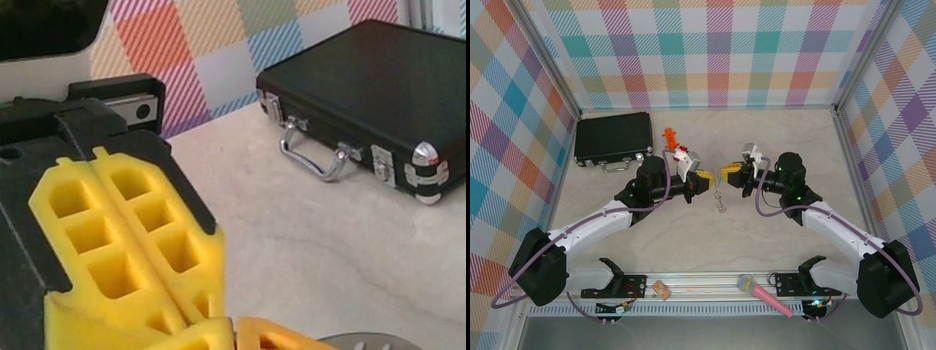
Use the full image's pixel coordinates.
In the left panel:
> Can you tell if the spot at (114, 300) is more than 80 millimeters away from the camera? Reply YES or NO.
YES
> How far from the spot at (5, 214) is the spot at (79, 287)? A rough figure will do.
25 millimeters
> What's the range from the camera to the spot at (5, 214)? A rough figure will do.
121 millimeters
